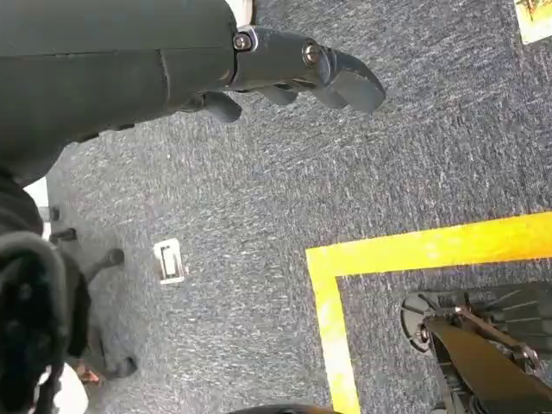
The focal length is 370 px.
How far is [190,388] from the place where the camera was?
101.8cm

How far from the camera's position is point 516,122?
507 millimetres

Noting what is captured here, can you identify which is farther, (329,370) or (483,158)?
(329,370)

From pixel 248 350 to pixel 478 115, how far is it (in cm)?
68.5

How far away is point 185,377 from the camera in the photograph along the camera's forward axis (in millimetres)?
1026

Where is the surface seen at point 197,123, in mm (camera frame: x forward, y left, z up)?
(928, 191, 205)

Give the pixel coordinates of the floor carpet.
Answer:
(454, 129)

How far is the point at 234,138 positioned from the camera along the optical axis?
85.5 centimetres

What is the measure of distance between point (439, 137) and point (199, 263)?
0.644 m

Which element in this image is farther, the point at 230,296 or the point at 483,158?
the point at 230,296

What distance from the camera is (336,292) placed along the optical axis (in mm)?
708

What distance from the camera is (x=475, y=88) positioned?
0.538 meters

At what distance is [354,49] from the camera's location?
0.652 metres

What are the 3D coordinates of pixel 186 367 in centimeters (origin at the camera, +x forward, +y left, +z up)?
(101.9, 24.3, -44.2)

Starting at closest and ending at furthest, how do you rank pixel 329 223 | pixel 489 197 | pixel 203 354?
pixel 489 197 → pixel 329 223 → pixel 203 354

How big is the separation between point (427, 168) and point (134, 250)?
0.886 m

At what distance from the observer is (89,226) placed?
128.7 cm

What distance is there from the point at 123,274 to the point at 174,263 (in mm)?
264
